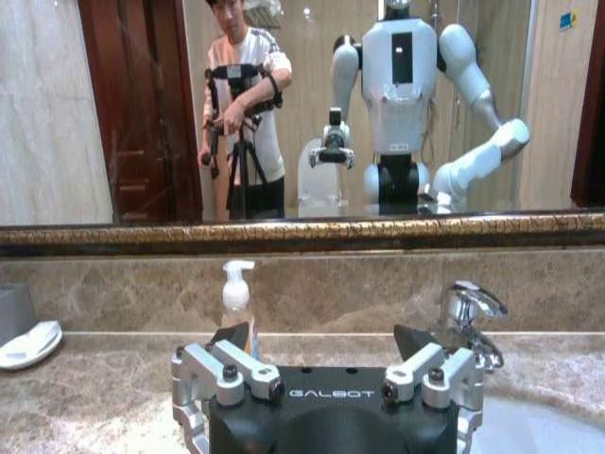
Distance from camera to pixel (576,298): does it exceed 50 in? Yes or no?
No
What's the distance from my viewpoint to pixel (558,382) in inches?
18.8 in
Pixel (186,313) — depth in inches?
24.9 in
